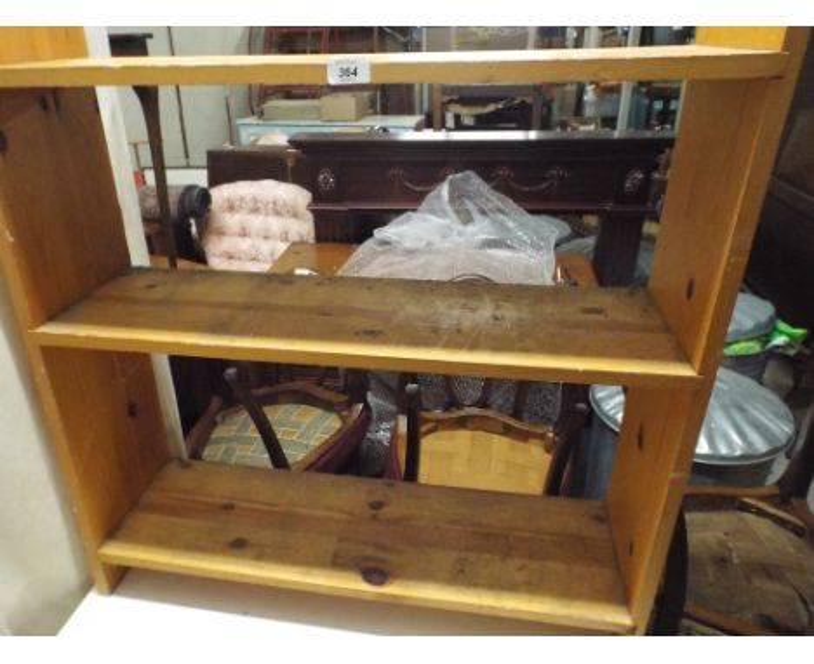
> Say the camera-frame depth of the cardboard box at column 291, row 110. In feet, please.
Approx. 14.3 feet.
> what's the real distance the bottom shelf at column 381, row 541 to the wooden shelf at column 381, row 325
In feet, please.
Approx. 1.2 feet.
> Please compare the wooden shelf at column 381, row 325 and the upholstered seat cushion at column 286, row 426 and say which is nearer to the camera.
The wooden shelf.
